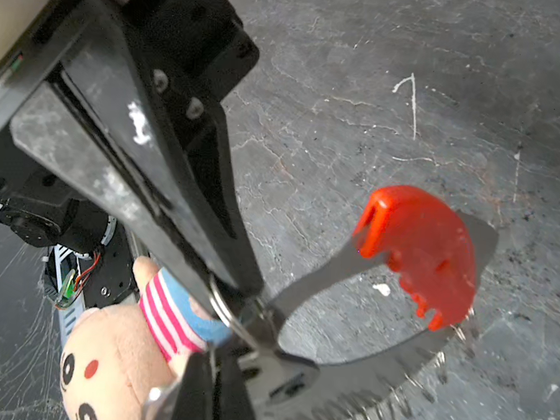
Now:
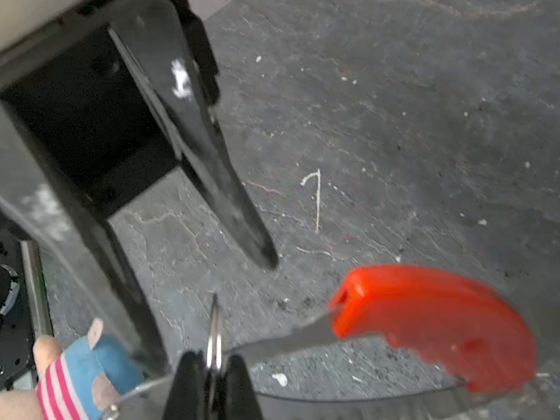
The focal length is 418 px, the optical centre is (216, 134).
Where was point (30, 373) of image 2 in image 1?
[133, 293]
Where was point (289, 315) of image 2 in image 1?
hidden
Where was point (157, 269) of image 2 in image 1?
[244, 192]
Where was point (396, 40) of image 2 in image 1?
out of view
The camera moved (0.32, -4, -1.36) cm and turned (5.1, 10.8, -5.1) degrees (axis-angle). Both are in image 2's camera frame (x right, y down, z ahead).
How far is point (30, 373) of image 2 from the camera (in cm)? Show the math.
In image 1: (133, 293)
Lens distortion: small, but non-square pixels can throw off triangulation
Depth by eye ≈ 43.5 cm
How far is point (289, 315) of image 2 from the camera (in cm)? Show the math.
In image 1: hidden, so can't triangulate
Depth by eye ≈ 37.8 cm
